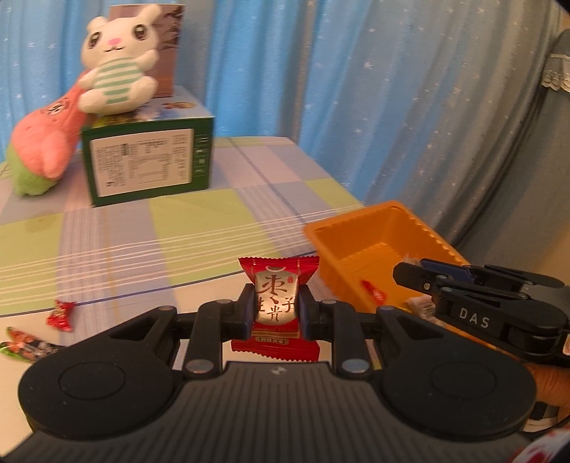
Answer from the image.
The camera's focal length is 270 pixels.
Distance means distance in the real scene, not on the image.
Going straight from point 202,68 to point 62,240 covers 18.8 inches.
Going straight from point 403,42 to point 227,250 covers 29.6 inches.
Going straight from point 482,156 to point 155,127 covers 49.8 inches.
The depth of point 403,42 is 22.9 inches.
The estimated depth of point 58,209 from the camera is 12.6 inches.
